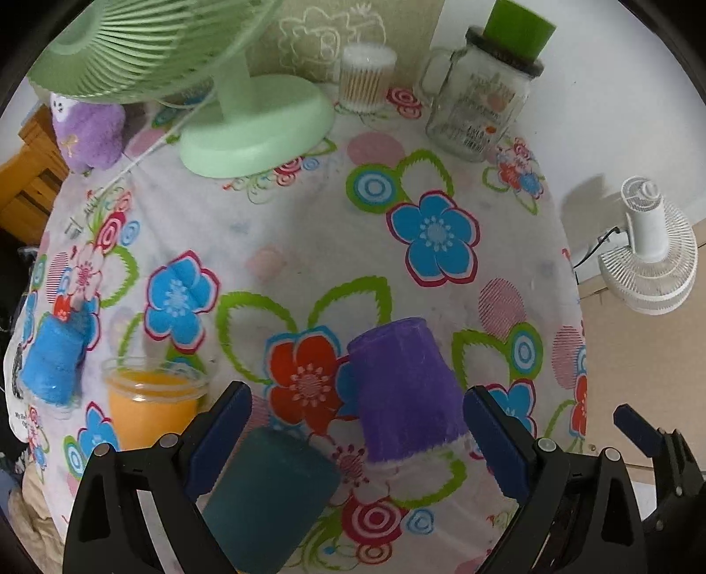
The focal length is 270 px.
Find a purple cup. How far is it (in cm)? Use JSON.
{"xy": [408, 389], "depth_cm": 13.3}
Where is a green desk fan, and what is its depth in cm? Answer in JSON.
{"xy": [247, 123], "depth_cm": 20.5}
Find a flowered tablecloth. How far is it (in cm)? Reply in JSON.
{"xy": [309, 229], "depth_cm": 20.9}
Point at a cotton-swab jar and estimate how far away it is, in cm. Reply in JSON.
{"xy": [366, 77], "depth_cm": 20.1}
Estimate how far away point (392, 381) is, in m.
0.137
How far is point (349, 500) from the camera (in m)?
0.165
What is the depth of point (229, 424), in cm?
8.9
